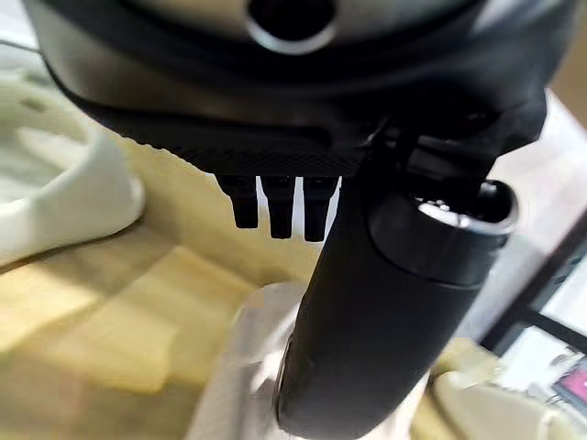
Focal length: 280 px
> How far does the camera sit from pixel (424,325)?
roughly 6.3cm
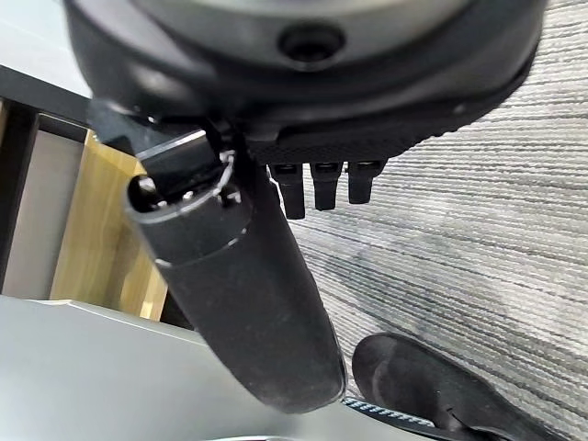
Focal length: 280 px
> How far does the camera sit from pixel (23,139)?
roughly 36.8cm
